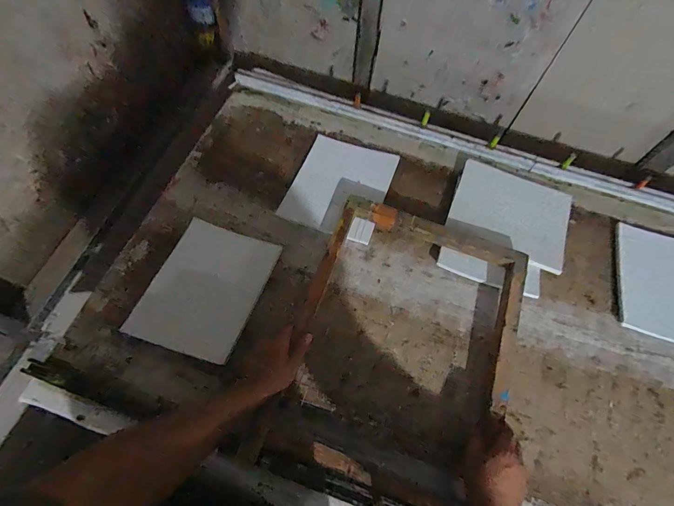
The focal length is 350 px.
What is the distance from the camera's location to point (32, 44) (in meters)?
0.727

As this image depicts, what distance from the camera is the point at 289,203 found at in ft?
2.672

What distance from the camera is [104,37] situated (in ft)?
2.839

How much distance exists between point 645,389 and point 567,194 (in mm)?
447

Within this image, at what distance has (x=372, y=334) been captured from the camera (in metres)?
0.706

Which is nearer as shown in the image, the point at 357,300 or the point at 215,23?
the point at 357,300

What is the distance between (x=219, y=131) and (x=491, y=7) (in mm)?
807

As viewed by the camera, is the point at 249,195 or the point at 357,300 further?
the point at 249,195

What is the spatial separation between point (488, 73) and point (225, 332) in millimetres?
1088

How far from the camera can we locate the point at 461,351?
69.2 centimetres

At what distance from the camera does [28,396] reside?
0.600 metres

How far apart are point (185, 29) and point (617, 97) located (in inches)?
54.31

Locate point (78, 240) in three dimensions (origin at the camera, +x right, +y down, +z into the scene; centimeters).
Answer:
(-68.3, -3.4, 91.8)

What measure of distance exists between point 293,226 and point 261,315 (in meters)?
0.220

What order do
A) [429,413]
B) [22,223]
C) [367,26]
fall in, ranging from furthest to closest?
[367,26], [22,223], [429,413]

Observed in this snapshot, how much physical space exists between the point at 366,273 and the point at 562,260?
434 mm

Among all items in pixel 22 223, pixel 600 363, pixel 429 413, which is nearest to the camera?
pixel 429 413

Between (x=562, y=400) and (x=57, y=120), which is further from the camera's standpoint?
(x=57, y=120)

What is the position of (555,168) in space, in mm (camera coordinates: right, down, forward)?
(563, -217, 898)

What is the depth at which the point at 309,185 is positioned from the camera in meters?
0.831

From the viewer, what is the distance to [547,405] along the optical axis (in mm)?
649

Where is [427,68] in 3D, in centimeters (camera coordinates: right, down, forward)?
(29.6, -60.6, 114.1)

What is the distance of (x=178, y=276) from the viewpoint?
0.715 m
